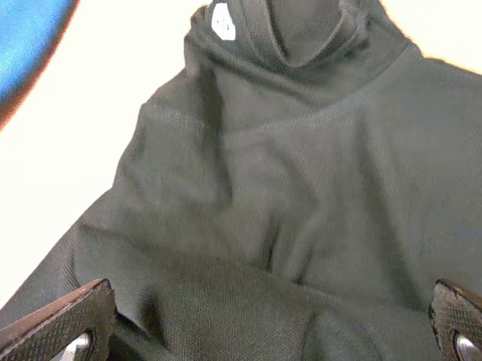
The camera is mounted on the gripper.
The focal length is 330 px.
**Question:** How far does the arm still need to advance before the fingertips are even with the cloth @ (345, 171)?
[1] 0.12 meters
[2] 0.25 meters
[3] 0.54 meters
**Answer:** 1

**Question:** Is the separation between the blue garment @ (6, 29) and the tool tip below 0.4 meters?
[1] Yes
[2] No
**Answer:** 1

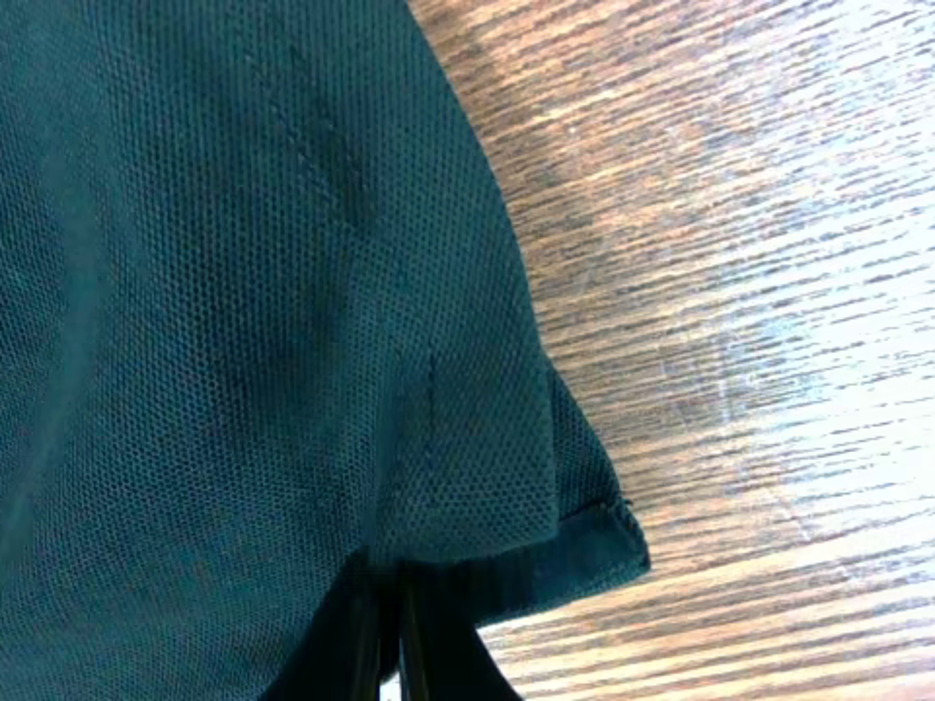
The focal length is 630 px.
**Question:** Is the separation between the cloth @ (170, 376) and the tool tip below 0.024 meters?
[1] Yes
[2] No
**Answer:** 2

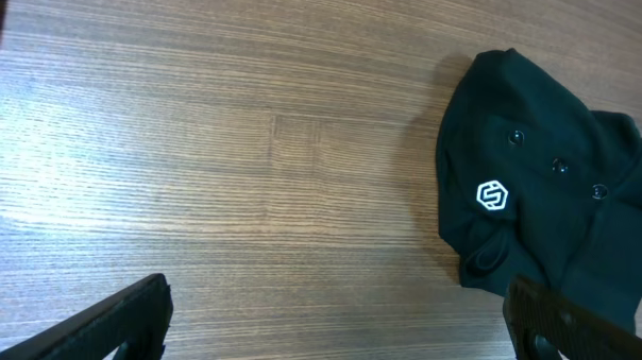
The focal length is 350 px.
**Question:** Is the separation between the cloth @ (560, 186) and the tool tip below 0.4 meters?
[1] No
[2] Yes
**Answer:** 2

